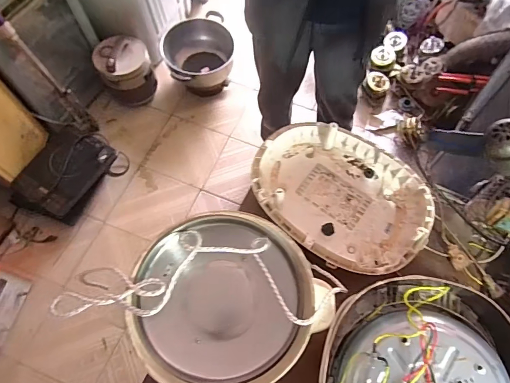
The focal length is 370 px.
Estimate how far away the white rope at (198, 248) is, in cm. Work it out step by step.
Edges: (79, 277), (346, 288)
Physical span: about 35.2 cm
Apparent span = sqrt((346 - 79)^2 + (288 - 277)^2) = 267 px
Depth = focal length * physical span / apparent span = 370 * 35.2 / 267 = 48.8 cm
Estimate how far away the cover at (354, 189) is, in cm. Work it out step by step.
Edges: (259, 148), (425, 247)
Physical span: about 37.1 cm
Apparent span = sqrt((425 - 259)^2 + (247 - 148)^2) = 193 px
Depth = focal length * physical span / apparent span = 370 * 37.1 / 193 = 71.1 cm
